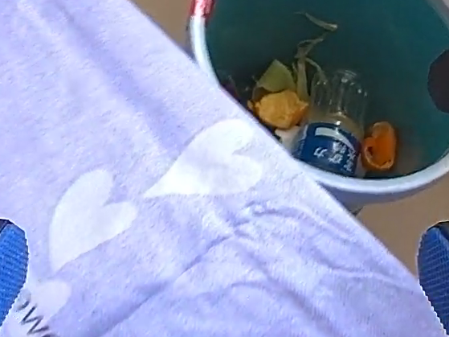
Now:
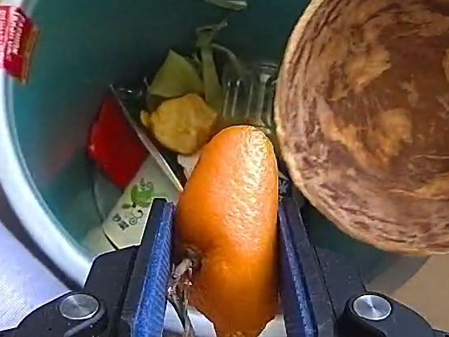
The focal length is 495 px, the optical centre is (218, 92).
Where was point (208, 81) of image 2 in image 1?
[300, 83]
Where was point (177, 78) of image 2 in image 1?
[279, 78]
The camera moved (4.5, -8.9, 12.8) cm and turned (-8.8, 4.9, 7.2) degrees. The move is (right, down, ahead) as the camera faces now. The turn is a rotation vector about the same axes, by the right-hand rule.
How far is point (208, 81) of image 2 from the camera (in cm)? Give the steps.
In image 1: (300, 83)
Lens distortion: small
Corrected for the turn = (300, 83) rotated by (8.8, -4.9, -7.2) degrees = (251, -1)
Parallax in y = -1 − 81 = -82 px
Pixels from centre = -1 − 92 = -93 px
Depth = (focal length × move down − pixels from centre × move ahead) ÷ parallax = (495 × (-8.9) − (-93) × 12.8) ÷ (-82) = (-4405.5 − (-1190.4)) ÷ (-82) = -3215.1 ÷ (-82) = 39.2 cm
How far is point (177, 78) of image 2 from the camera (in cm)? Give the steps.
In image 1: (279, 78)
Lens distortion: small
Corrected for the turn = (279, 78) rotated by (8.8, -4.9, -7.2) degrees = (230, -4)
Parallax in y = -4 − 78 = -82 px
Pixels from centre = -4 − 92 = -96 px
Depth = (focal length × move down − pixels from centre × move ahead) ÷ parallax = (495 × (-8.9) − (-96) × 12.8) ÷ (-82) = (-4405.5 − (-1228.8)) ÷ (-82) = -3176.7 ÷ (-82) = 38.7 cm
